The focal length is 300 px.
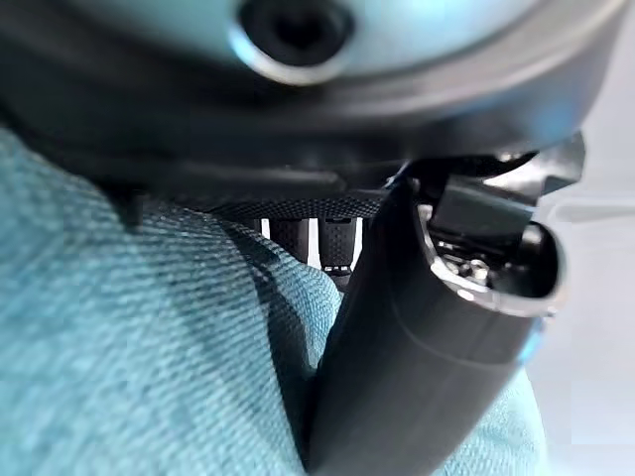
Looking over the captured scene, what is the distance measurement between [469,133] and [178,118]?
0.05 meters

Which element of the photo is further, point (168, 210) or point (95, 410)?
point (168, 210)

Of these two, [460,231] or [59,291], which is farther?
[460,231]

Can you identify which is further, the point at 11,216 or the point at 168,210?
the point at 168,210

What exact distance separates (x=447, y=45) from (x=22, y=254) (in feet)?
0.22

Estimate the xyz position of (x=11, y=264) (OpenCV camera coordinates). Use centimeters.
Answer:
(-4.3, 0.2, 4.0)

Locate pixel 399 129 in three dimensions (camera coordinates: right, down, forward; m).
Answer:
(0.012, -0.021, 0.053)

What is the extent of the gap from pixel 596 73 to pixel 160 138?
0.245ft

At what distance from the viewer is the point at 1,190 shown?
4.1cm

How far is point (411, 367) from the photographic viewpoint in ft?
0.21

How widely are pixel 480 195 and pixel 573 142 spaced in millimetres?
25

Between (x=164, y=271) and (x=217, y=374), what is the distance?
25 millimetres

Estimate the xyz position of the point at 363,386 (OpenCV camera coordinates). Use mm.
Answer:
(8, 33, 72)

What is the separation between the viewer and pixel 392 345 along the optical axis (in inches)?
2.58

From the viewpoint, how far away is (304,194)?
0.219ft

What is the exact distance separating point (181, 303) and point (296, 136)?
4.1cm

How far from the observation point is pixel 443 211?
6.3 centimetres

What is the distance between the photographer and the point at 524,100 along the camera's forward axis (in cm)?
4.9

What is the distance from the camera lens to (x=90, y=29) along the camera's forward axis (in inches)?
1.52

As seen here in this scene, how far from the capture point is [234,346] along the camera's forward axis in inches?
2.76

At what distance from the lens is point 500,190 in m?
0.06
